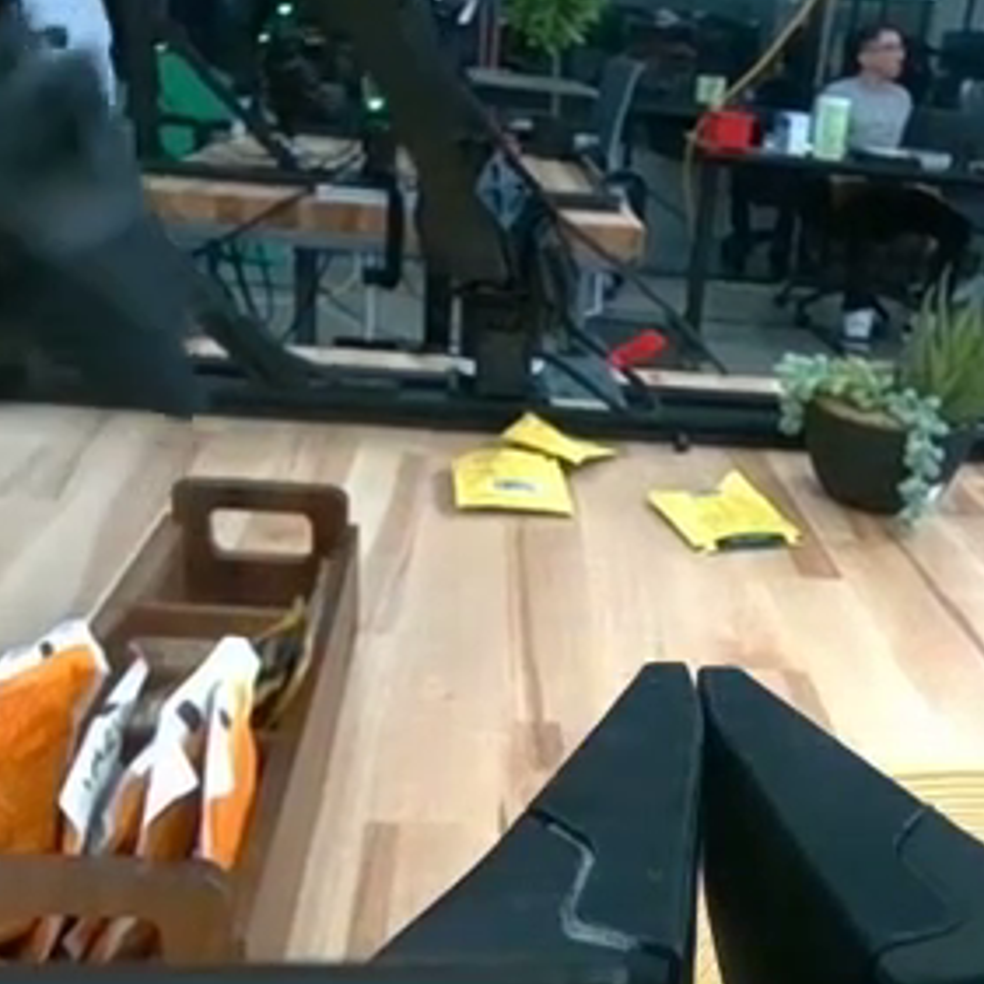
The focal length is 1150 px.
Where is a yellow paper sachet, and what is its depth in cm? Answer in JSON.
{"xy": [509, 481], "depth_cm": 65.4}
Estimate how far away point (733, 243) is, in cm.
449.4
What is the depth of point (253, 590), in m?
0.464
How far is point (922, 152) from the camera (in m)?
4.389
